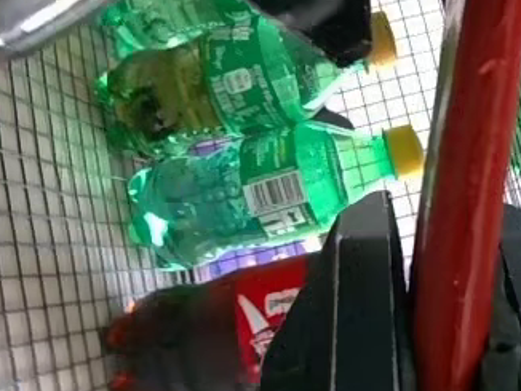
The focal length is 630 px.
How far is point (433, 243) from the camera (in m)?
0.064
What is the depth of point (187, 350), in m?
0.266
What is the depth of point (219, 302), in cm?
27.0
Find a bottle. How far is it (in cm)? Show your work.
Location: (272, 189)
Edges: (262, 135), (289, 240)
Size in pixels = sqrt((289 - 262)^2 + (240 - 135)^2) = 108 px
Physical size: about 5.5 cm
Depth = focal length * physical size / size in pixels = 630 * 5.5 / 108 = 32.1 cm
